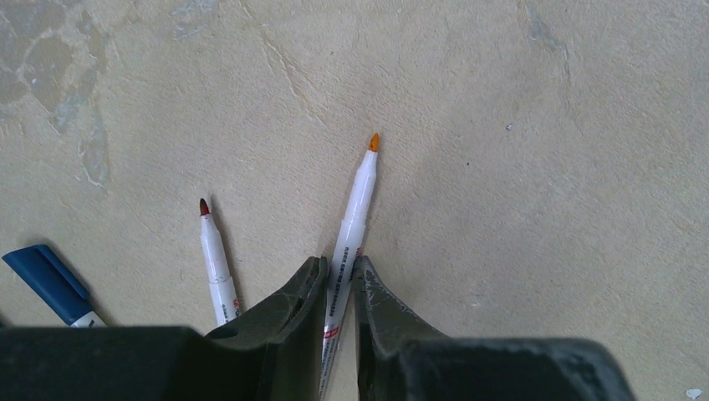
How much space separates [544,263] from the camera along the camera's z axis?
0.147m

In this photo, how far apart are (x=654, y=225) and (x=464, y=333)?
0.087 metres

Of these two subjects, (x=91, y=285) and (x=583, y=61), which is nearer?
(x=583, y=61)

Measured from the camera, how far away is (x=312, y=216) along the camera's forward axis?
152 mm

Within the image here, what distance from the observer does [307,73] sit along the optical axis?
14.2cm

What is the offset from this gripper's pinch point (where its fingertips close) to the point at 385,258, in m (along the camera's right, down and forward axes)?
(0.018, -0.001, 0.004)

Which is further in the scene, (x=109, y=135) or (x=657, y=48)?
(x=109, y=135)

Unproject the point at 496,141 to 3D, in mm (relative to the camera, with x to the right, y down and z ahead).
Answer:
(53, -24, 140)

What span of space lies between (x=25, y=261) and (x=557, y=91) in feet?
0.766

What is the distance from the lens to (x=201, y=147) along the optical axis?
151 mm

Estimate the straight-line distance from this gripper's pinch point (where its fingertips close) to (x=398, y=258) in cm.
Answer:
2.4

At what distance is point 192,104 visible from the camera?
0.148 metres

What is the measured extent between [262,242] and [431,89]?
0.310 ft

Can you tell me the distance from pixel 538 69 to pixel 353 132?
2.90 inches

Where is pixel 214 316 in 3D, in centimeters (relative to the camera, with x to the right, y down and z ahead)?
(-6.7, 5.1, 16.5)

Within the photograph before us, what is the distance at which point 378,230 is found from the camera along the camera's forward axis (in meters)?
0.151

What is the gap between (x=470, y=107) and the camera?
139mm

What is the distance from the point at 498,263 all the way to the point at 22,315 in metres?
0.225

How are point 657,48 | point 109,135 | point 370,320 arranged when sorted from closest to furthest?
point 370,320 < point 657,48 < point 109,135

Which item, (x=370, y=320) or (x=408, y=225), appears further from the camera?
(x=408, y=225)

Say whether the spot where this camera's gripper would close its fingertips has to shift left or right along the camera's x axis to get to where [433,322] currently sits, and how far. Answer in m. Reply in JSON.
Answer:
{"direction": "right", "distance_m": 0.039}

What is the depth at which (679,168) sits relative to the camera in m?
0.136

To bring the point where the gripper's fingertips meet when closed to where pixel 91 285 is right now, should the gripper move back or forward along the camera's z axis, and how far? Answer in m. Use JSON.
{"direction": "forward", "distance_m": 0.019}

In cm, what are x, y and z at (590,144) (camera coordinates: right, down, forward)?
(8.9, -2.3, 13.7)

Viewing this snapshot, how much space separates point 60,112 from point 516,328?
0.712 feet

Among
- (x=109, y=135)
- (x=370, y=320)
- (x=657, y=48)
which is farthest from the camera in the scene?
(x=109, y=135)

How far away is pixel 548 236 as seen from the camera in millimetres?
145
